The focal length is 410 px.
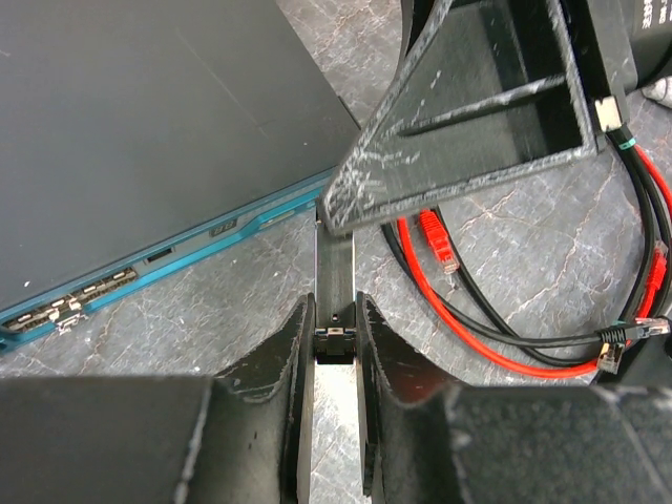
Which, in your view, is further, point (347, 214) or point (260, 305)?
point (260, 305)

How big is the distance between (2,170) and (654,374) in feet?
1.409

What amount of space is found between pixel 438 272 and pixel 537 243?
93 mm

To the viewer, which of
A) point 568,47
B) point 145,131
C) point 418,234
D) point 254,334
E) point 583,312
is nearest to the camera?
point 568,47

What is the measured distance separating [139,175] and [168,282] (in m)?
0.063

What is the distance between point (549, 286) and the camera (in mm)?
307

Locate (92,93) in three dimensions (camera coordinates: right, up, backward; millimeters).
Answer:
(-129, 83, -210)

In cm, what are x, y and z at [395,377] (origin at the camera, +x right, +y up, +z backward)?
(1.0, -2.3, -7.7)

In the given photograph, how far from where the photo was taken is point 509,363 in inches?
10.39

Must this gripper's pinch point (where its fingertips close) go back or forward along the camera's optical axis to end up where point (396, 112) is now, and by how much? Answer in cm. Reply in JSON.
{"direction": "back", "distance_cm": 2.2}

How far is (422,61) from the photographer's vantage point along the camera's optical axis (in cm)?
12.6

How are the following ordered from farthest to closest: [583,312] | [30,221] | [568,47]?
[583,312] → [30,221] → [568,47]

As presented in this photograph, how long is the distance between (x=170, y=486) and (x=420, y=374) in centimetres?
5.7

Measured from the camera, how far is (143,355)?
21.8 cm

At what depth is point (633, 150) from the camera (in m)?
0.368

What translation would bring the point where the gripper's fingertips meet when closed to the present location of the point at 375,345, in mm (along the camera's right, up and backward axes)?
(9, -3, 54)

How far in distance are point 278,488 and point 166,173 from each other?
0.591ft

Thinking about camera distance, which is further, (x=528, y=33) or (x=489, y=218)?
(x=489, y=218)

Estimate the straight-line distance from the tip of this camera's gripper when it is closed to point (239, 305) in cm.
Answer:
10.8

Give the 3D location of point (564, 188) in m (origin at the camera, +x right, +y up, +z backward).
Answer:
(0.187, 0.055, -0.344)

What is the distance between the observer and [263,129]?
0.759ft

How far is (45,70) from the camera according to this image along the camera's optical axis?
207 mm

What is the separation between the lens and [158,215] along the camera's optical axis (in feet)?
0.656

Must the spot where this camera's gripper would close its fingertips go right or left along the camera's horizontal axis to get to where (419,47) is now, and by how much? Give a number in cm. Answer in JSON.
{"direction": "right", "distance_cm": 2.5}

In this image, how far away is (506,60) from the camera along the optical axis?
12.7cm

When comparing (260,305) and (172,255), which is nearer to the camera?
(172,255)

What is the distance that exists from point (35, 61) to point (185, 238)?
0.396 feet
